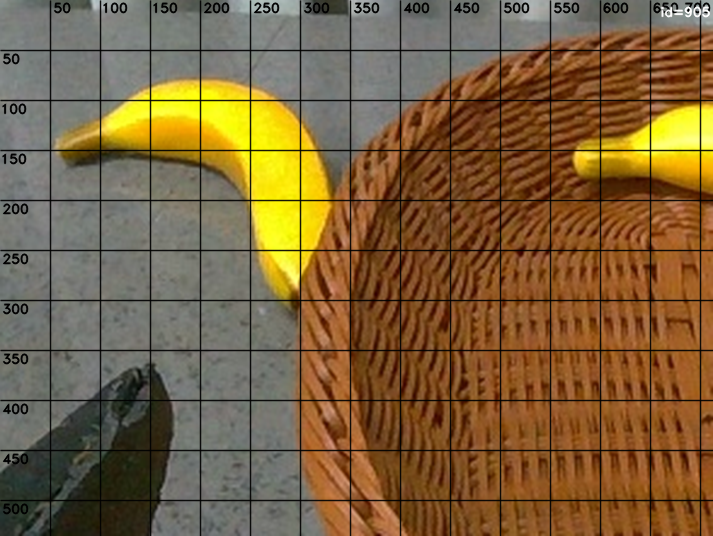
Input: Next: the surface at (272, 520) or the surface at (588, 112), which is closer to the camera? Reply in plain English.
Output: The surface at (272, 520).
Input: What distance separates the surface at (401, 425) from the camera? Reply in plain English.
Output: Approximately 27.6 centimeters.
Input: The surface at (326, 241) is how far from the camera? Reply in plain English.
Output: The surface at (326, 241) sits about 29.8 centimeters away.
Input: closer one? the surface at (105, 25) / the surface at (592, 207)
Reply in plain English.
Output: Looks like the surface at (592, 207).
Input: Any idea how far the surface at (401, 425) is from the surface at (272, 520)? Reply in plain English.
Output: Around 4.9 centimeters, point to point.
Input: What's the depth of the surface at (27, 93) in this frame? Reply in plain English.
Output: Estimated at 54.2 centimeters.
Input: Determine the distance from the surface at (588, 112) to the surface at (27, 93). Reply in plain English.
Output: Straight line: 31.4 centimeters.
